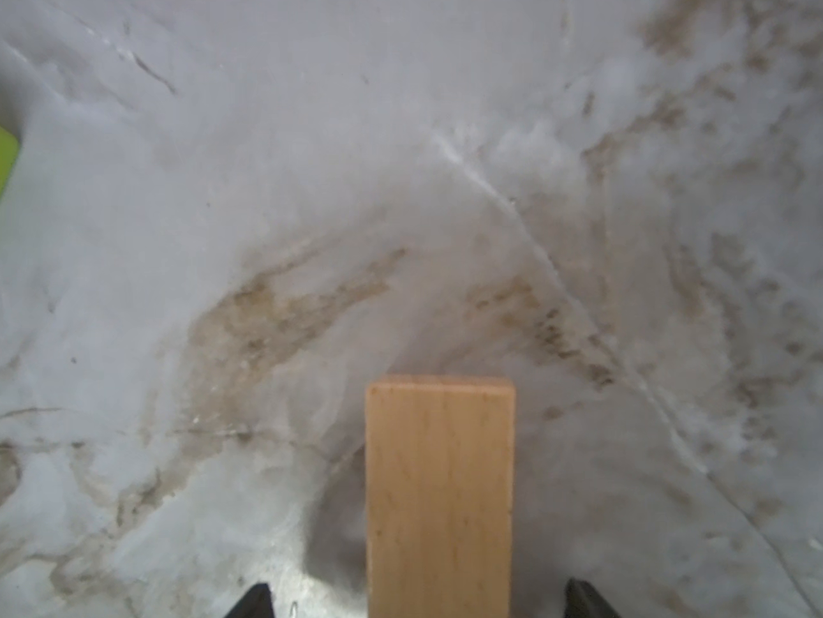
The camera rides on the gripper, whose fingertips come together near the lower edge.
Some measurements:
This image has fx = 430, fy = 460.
How much must you move, and which ways, to put your fingers on the short plain wood block at (437, 544) in millimetres?

right 3 millimetres, up 19 millimetres and back 1 millimetre

